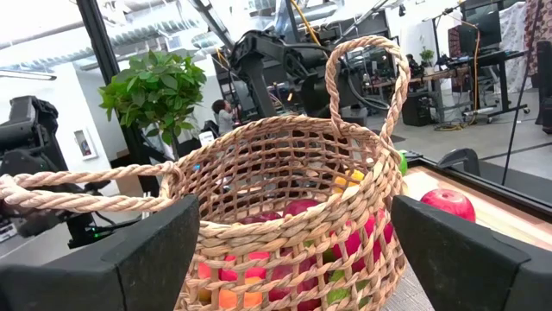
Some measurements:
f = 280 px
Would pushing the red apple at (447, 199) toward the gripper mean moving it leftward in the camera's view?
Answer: yes
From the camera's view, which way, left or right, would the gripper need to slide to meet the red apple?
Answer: right
